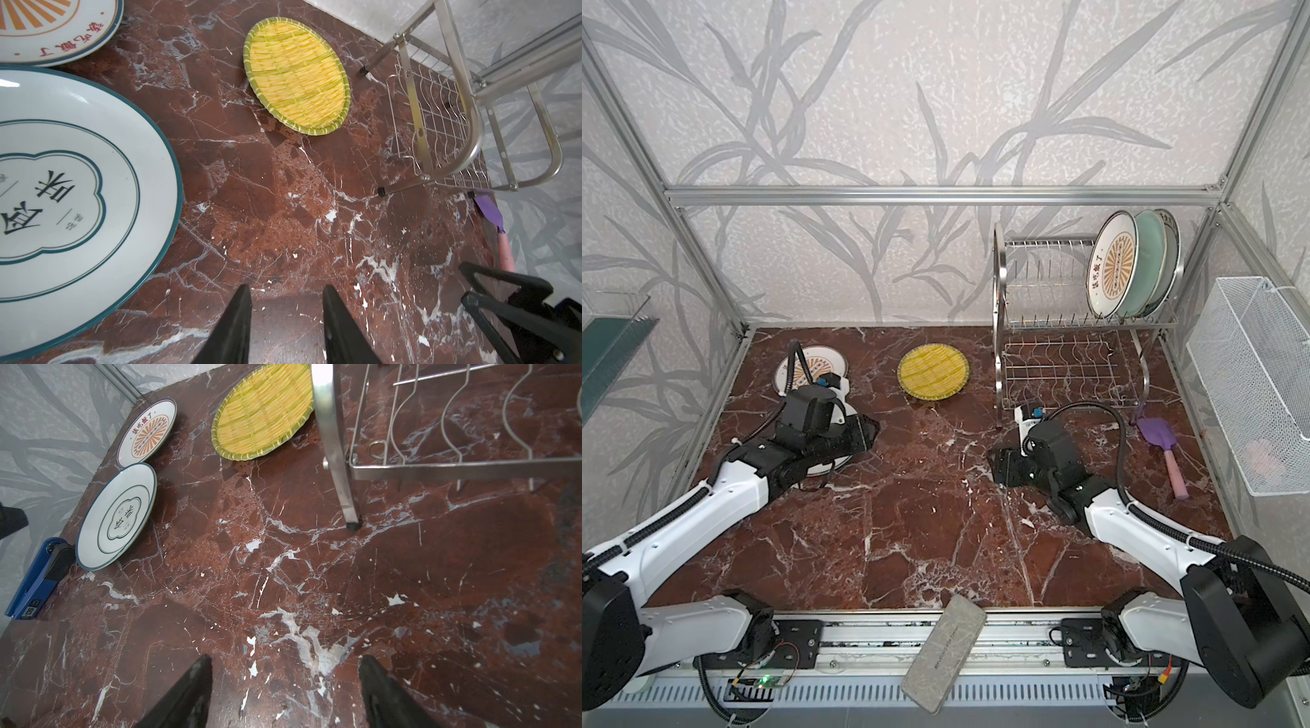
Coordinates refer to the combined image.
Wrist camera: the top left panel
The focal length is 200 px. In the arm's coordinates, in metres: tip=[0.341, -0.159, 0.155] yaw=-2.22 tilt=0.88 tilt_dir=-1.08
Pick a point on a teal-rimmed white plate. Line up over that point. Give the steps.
Teal-rimmed white plate: pixel (63, 189)
Spot straight below the gripper: (225, 272)
Gap right in the picture ≈ -0.141 m
Gap up in the picture ≈ 0.067 m
Picture right, in the arm's axes = (cos(yaw), sin(yaw)) = (cos(-2.22), sin(-2.22)) = (-0.605, -0.797)
Picture up, in the arm's axes = (-sin(yaw), cos(yaw)) = (0.797, -0.605)
Move = gap right × picture right + gap up × picture up = -0.141 × (-0.605, -0.797) + 0.067 × (0.797, -0.605) = (0.139, 0.072) m
Goal = tip + move = (0.341, -0.159) + (0.139, 0.072) = (0.480, -0.087) m
Distance to move = √(0.139² + 0.072²) = 0.157 m
Lined up before moving (within 0.02 m)? 0.157 ≥ 0.02, so no
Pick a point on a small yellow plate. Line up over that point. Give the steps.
Small yellow plate: pixel (295, 75)
Spot straight below the gripper: (225, 272)
Gap right in the picture ≈ 0.079 m
Gap up in the picture ≈ 0.261 m
Picture right, in the arm's axes = (cos(yaw), sin(yaw)) = (cos(-2.22), sin(-2.22)) = (-0.605, -0.797)
Picture up, in the arm's axes = (-sin(yaw), cos(yaw)) = (0.797, -0.605)
Move = gap right × picture right + gap up × picture up = 0.079 × (-0.605, -0.797) + 0.261 × (0.797, -0.605) = (0.160, -0.221) m
Goal = tip + move = (0.341, -0.159) + (0.160, -0.221) = (0.501, -0.380) m
Distance to move = √(0.160² + (-0.221)²) = 0.273 m
Lined up before moving (within 0.02 m)? 0.273 ≥ 0.02, so no
